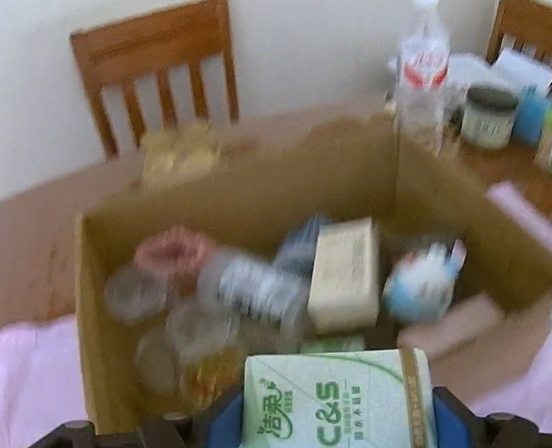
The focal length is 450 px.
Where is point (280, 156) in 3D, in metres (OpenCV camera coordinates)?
(0.003, -0.055, 0.366)

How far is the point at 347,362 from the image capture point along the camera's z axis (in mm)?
133

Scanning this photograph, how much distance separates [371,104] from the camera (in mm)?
708

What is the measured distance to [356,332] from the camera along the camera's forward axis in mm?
306

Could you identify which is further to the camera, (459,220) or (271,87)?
(271,87)

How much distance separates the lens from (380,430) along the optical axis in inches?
4.67

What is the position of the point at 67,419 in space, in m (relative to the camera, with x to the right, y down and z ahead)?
(-0.171, 0.146, 0.306)

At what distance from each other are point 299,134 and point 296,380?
1.748ft

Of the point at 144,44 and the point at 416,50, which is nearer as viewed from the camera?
the point at 416,50

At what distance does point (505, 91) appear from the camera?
55.1 cm

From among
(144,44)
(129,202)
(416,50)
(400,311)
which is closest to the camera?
(400,311)

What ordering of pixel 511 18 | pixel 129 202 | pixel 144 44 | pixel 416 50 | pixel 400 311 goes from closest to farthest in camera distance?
pixel 400 311 < pixel 129 202 < pixel 416 50 < pixel 144 44 < pixel 511 18

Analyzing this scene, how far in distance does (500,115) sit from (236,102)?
0.748 meters

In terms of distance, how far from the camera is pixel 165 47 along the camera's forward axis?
1.010 m

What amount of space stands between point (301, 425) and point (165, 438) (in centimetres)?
5.1

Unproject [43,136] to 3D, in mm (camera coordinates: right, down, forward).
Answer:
(-610, -244, 1052)

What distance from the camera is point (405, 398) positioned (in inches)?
4.85

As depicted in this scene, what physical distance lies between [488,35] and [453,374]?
1.456 meters

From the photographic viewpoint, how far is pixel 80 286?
265mm

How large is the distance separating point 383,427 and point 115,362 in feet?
0.679

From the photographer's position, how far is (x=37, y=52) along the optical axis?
36.66 inches

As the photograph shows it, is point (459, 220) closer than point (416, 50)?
Yes

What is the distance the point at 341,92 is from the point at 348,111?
651 mm
